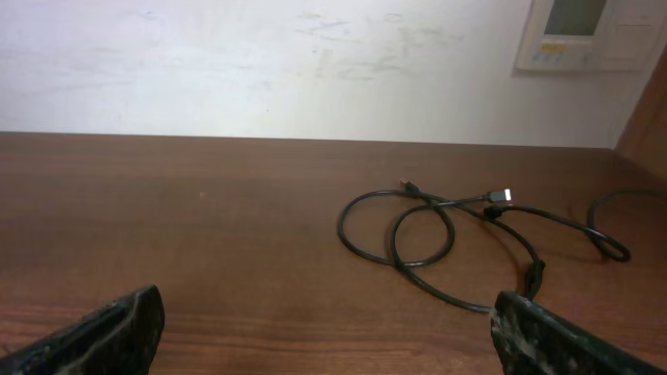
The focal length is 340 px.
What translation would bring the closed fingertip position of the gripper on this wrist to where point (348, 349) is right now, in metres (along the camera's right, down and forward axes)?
(0.014, 0.094, 0.172)

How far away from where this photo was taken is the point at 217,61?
0.55 metres

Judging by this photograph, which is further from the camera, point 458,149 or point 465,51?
point 458,149

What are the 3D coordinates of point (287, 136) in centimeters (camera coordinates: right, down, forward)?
(-8.0, -9.0, 62.3)

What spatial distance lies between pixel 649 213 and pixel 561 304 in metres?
0.27

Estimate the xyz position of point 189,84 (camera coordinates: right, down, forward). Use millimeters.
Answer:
(-241, -172, 573)

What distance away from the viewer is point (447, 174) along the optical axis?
0.53 m

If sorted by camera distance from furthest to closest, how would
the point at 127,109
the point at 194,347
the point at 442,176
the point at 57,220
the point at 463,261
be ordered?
the point at 127,109 → the point at 442,176 → the point at 57,220 → the point at 463,261 → the point at 194,347

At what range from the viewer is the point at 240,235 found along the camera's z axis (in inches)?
15.02

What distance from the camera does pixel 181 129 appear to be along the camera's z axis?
0.61m

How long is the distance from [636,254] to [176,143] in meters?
0.67

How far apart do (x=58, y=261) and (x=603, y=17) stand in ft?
2.60

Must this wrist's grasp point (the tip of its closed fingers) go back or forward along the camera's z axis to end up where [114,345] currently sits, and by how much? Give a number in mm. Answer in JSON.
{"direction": "back", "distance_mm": 22}

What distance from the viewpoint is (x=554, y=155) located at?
1.997 feet

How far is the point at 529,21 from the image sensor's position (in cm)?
52.2

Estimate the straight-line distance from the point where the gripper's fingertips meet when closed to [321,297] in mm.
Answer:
226

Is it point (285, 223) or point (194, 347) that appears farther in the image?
point (285, 223)

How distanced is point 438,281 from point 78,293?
1.100ft

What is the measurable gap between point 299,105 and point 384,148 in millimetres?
167

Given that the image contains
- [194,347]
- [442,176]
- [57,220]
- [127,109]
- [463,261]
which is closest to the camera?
[194,347]

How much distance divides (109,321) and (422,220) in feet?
1.26

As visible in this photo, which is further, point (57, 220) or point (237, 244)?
point (57, 220)

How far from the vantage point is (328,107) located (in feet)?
1.96

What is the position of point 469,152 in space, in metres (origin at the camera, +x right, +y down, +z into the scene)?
(0.247, -0.060, 0.603)

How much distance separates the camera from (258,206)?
17.03 inches

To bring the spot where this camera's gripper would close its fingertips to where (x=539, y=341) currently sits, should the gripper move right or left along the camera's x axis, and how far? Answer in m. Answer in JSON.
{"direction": "right", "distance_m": 0.047}

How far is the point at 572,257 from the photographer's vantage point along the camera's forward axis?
0.37m
